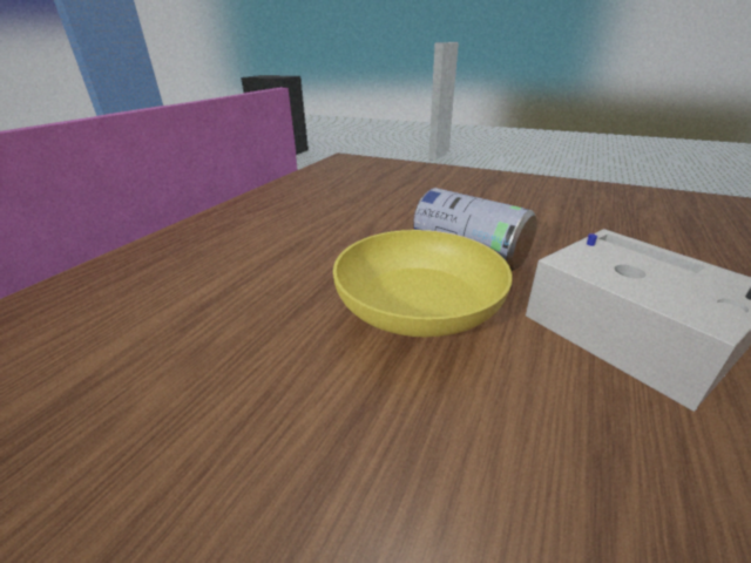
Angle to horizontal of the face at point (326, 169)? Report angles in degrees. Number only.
0
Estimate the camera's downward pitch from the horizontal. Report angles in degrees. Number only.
32
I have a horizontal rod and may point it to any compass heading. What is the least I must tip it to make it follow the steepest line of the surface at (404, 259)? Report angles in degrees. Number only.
39
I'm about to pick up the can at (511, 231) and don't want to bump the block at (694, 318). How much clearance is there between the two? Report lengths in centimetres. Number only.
4.7
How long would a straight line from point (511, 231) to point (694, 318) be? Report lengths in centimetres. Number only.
16.4
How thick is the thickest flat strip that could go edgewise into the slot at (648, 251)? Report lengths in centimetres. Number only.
1.7
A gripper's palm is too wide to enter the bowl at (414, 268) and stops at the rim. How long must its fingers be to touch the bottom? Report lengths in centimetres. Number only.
3.3
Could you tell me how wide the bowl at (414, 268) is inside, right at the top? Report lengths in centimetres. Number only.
15.2
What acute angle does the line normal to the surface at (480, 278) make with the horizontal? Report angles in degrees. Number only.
48
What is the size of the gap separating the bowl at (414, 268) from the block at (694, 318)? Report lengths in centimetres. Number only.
1.9
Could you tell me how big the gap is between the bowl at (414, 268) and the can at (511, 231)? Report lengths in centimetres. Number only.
0.8
